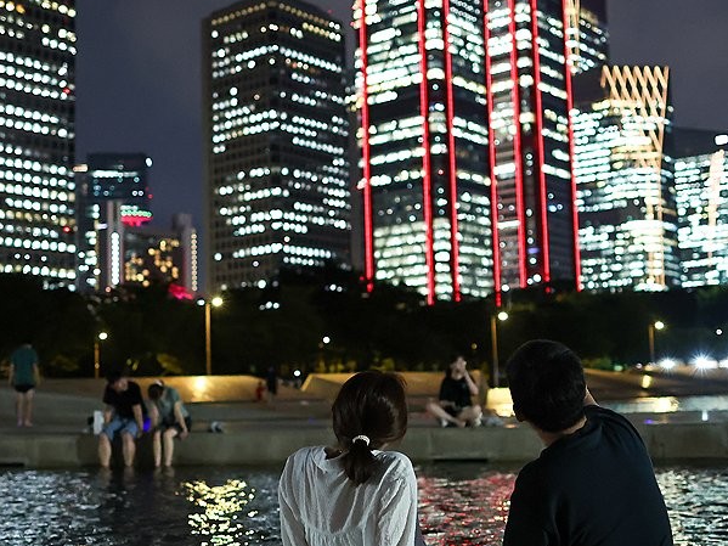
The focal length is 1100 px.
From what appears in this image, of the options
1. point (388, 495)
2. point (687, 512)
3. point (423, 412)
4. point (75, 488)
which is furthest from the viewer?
point (423, 412)

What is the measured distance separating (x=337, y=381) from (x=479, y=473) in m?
41.8

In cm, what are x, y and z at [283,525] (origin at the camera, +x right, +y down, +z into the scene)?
(-33, 104, 454)

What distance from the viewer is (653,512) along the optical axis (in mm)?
4172

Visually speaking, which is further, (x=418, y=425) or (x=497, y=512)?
(x=418, y=425)

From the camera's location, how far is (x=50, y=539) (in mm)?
10627

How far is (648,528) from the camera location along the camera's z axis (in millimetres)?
4153

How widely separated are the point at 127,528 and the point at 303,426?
34.3ft

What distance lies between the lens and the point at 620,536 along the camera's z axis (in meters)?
4.08

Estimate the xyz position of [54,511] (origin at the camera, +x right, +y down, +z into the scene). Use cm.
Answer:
(-354, 274, 1294)

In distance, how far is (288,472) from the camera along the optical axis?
4.54 meters

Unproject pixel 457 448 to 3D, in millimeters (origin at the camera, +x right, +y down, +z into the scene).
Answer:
(1551, 2898, 18089)

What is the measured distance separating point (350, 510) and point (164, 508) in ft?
29.4

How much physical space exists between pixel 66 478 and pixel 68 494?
2595mm

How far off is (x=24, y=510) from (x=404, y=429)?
33.5 feet

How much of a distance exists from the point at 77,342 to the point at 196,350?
8.64 meters

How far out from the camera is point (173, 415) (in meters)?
19.1

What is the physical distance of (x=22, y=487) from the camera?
1622 centimetres

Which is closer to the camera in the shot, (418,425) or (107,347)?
(418,425)

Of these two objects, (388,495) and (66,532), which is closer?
(388,495)

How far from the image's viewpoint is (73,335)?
250 ft

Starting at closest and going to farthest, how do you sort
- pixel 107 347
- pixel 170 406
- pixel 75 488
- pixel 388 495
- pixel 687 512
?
pixel 388 495
pixel 687 512
pixel 75 488
pixel 170 406
pixel 107 347

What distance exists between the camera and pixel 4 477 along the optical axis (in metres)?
18.1
